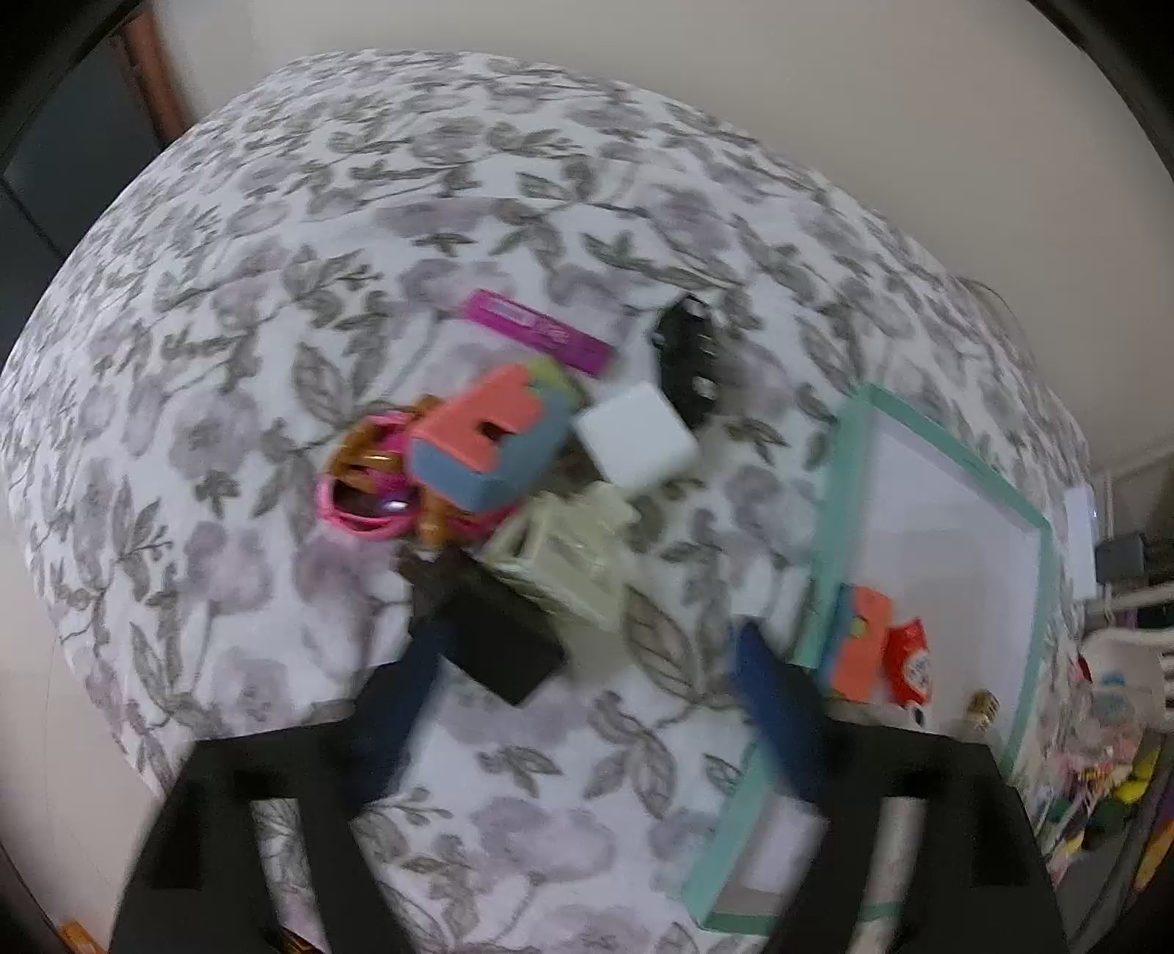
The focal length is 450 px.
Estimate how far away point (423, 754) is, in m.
0.167
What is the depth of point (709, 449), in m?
0.214
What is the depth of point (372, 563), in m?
0.183
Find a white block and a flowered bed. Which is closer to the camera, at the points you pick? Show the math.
White block: at (635, 434), depth ≈ 18.4 cm
Flowered bed: at (294, 294), depth ≈ 20.9 cm
Compare the depths: 18.4 < 20.9
Closer: white block
